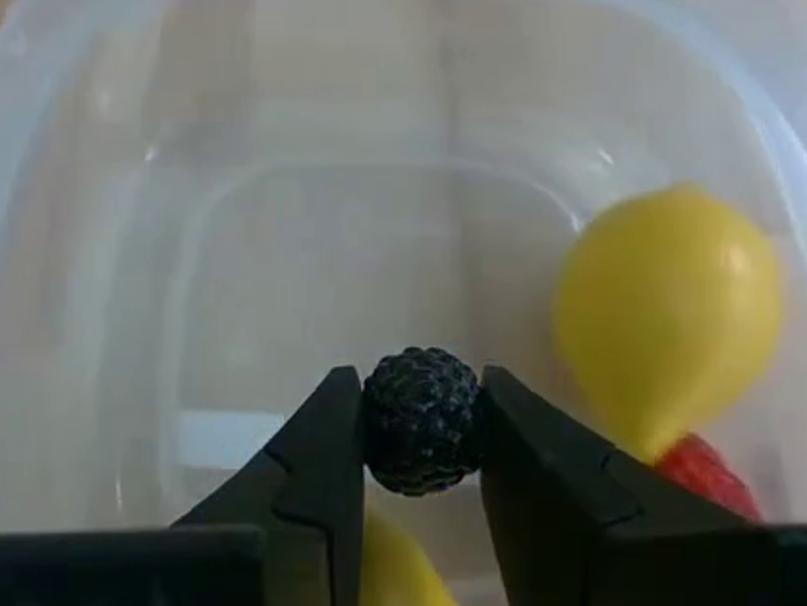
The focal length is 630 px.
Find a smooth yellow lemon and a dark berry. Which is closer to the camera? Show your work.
Smooth yellow lemon: pixel (667, 311), depth ≈ 12.3 cm
Dark berry: pixel (423, 419), depth ≈ 9.8 cm
Comparison: 9.8 < 12.3
Closer: dark berry
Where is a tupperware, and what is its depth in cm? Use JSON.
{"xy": [396, 195], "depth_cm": 16.9}
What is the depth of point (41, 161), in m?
0.165
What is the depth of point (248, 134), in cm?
17.1
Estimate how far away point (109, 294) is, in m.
0.155
